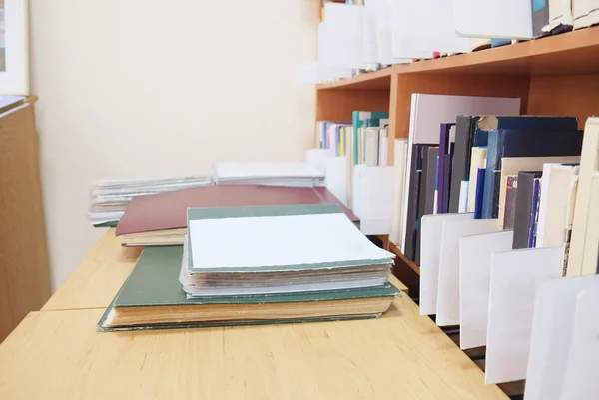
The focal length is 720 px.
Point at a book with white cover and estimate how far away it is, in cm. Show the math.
Location: (443, 115)
Endpoints: (407, 153), (519, 99)
Size in pixels = √((519 - 407)² + (153 - 99)²) = 124 px
Real size ≈ 21.1 cm
Depth = focal length × real size / size in pixels = 720 × 21.1 / 124 = 122.5 cm
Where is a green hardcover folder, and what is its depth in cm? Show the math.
Location: (170, 291)
Endpoints: (119, 291), (394, 294)
Size in pixels = √((394 - 119)² + (294 - 291)²) = 275 px
Real size ≈ 43.3 cm
Depth = focal length × real size / size in pixels = 720 × 43.3 / 275 = 113.4 cm
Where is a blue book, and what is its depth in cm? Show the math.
Location: (523, 149)
Endpoints: (484, 183), (574, 129)
Size in pixels = √((574 - 484)² + (183 - 129)²) = 105 px
Real size ≈ 14.6 cm
Depth = focal length × real size / size in pixels = 720 × 14.6 / 105 = 100.1 cm
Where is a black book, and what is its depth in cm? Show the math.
Location: (426, 191)
Endpoints: (416, 263), (432, 147)
Size in pixels = √((432 - 416)² + (263 - 147)²) = 117 px
Real size ≈ 19.6 cm
Depth = focal length × real size / size in pixels = 720 × 19.6 / 117 = 120.6 cm
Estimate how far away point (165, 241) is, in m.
1.364
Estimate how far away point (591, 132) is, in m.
0.829
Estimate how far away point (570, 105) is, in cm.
126.2
